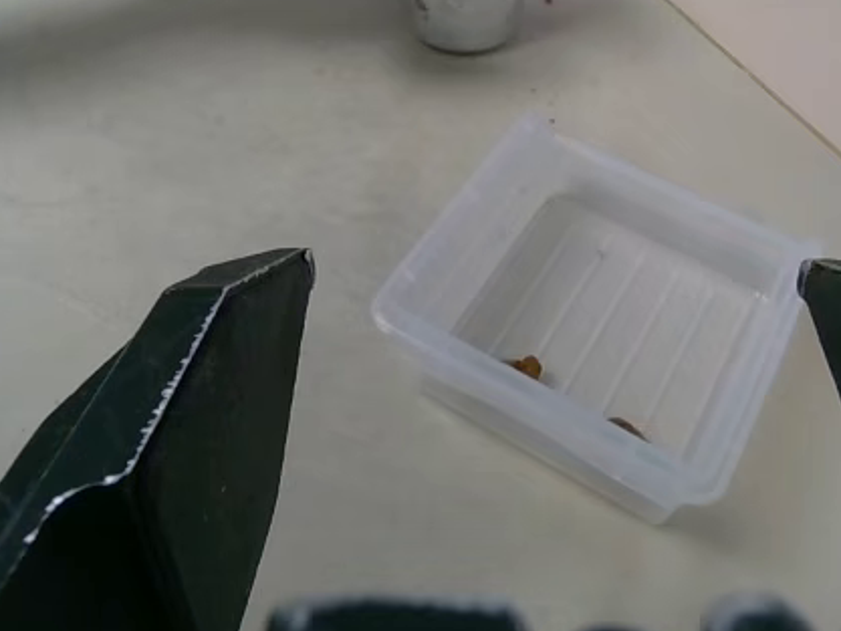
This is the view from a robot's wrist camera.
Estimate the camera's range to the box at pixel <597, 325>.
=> The camera is 25.3 centimeters from the box at pixel <597, 325>.
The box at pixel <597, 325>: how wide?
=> roughly 11.6 centimeters
